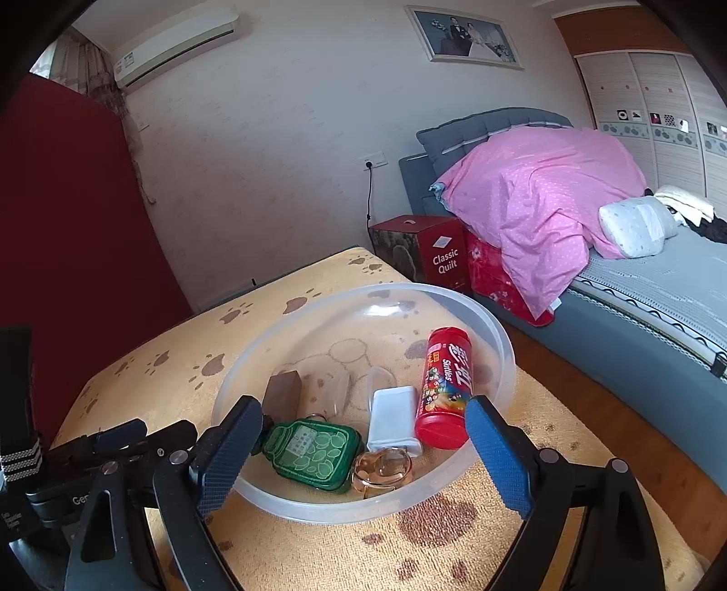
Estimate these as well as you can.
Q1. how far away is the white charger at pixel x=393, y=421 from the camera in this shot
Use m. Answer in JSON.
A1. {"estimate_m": 0.154}

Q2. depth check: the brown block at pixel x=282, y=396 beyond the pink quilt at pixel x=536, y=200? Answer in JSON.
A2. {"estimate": false}

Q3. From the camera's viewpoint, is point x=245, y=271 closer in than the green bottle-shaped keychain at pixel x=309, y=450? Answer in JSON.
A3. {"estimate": false}

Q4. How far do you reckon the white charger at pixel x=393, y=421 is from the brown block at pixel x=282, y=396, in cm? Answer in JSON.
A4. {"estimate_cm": 9.9}

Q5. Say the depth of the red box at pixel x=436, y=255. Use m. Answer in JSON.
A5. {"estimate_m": 1.265}

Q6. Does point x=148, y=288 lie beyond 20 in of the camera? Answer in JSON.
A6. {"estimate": true}

